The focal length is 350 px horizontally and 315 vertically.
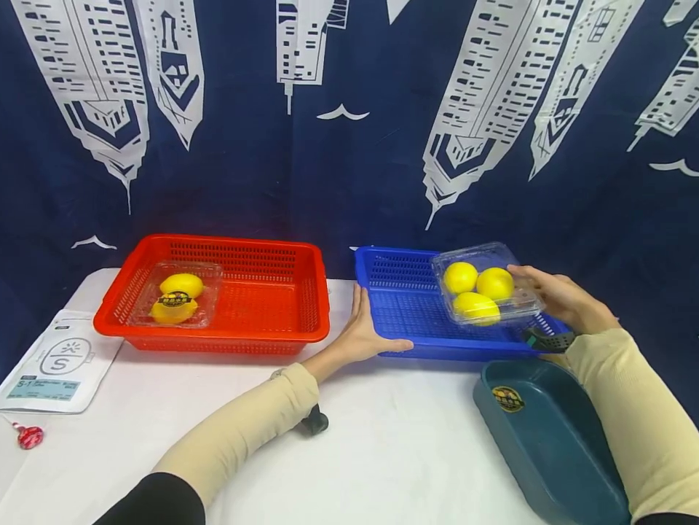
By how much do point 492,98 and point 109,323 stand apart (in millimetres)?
664

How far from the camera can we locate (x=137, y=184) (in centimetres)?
55.9

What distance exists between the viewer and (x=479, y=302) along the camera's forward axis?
57.3cm

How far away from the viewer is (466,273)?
2.094 feet

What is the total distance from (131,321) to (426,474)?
509 millimetres

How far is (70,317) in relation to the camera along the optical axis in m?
0.565

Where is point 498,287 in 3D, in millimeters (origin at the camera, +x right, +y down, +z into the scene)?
(240, 44, 598)

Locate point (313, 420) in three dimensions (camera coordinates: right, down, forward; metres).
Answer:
(-0.048, 0.236, 0.463)

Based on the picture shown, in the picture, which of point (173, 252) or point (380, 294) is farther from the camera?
point (380, 294)

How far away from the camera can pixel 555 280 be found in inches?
21.33

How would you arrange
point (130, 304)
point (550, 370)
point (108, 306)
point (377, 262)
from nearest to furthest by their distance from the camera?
point (108, 306) < point (130, 304) < point (550, 370) < point (377, 262)

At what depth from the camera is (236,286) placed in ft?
2.322

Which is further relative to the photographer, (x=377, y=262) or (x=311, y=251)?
(x=377, y=262)

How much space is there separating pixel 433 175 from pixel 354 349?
362 mm

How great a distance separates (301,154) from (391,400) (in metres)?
0.469

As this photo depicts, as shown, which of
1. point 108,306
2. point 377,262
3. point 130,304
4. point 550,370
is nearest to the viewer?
point 108,306

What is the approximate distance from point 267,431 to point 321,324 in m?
0.191

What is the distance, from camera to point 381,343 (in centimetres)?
52.2

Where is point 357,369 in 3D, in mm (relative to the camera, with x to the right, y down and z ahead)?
(13, 207, 611)

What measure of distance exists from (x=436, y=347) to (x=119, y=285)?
0.568 metres

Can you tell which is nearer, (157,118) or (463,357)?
(157,118)

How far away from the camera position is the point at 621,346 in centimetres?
43.8

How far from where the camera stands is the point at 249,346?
558mm
